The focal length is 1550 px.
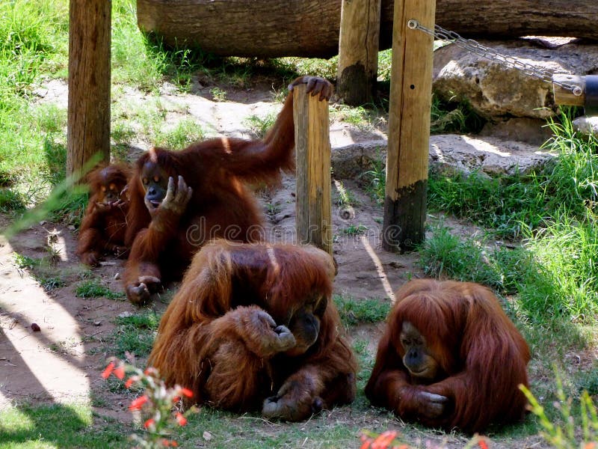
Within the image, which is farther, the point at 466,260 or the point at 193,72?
the point at 193,72

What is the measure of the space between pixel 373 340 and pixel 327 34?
6.50m

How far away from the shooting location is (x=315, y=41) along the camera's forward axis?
51.4 feet

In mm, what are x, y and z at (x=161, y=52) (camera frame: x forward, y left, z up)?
(16219, 1440, 1801)

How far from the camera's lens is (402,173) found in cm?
1116

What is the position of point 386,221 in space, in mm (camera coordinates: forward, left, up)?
(11633, -661, 25)

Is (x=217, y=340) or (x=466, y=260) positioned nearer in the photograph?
(x=217, y=340)

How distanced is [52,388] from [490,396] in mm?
2268

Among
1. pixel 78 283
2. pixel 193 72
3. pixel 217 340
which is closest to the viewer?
pixel 217 340

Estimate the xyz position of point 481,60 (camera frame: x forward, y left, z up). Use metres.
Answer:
(13.94, -1.65, 1.48)

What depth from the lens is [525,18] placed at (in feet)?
47.1

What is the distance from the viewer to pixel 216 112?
599 inches

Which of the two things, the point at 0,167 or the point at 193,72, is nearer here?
the point at 0,167

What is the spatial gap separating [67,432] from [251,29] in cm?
994

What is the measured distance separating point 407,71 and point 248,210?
1.57 meters

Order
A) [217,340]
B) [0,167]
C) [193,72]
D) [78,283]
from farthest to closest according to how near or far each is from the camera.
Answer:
[193,72] > [0,167] > [78,283] > [217,340]

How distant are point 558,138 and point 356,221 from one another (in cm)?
194

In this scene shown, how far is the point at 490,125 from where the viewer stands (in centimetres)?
1434

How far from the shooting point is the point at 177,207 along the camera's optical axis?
10.8m

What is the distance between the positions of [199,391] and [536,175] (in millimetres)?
6053

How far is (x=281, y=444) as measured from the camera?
6.21 meters

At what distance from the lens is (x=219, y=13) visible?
1588 cm

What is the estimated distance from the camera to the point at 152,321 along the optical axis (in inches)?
379
